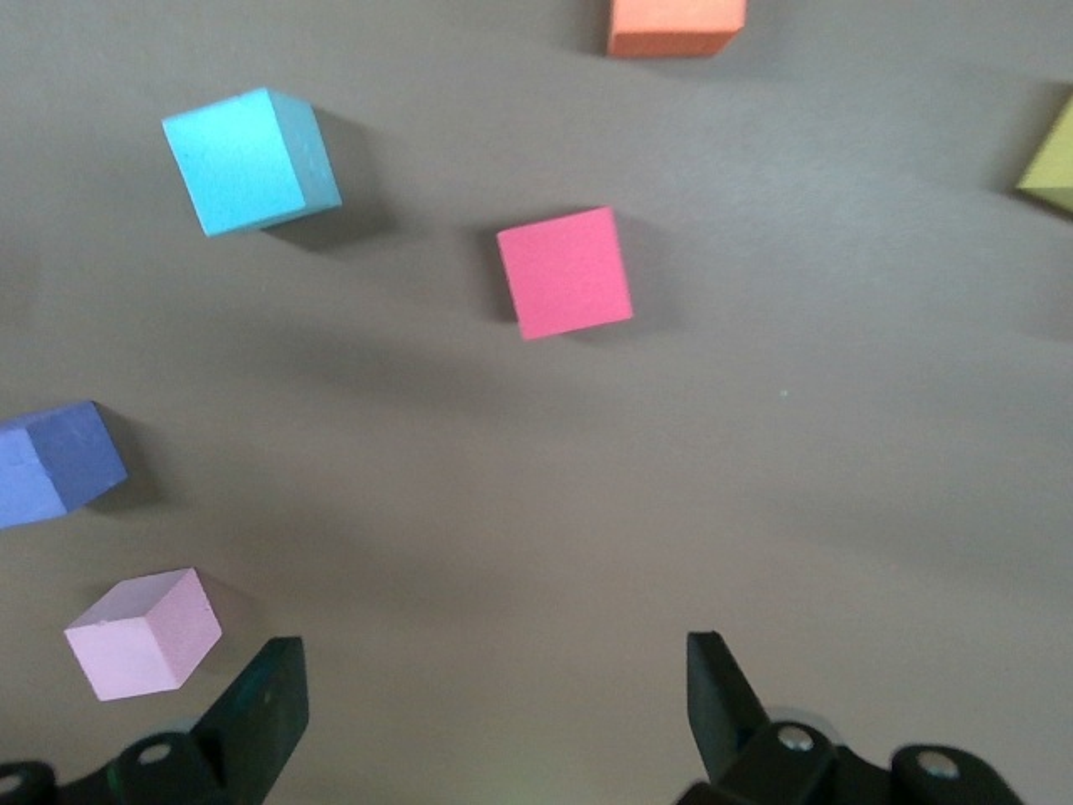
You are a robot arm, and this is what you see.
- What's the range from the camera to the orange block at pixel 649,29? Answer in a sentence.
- Its depth is about 30.5 centimeters.
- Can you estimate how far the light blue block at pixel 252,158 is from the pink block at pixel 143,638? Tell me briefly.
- roughly 31.4 centimeters
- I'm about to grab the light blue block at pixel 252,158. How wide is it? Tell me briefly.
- Looks like 7.6 centimeters.
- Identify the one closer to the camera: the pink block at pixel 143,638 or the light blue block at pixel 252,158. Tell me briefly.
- Looks like the light blue block.
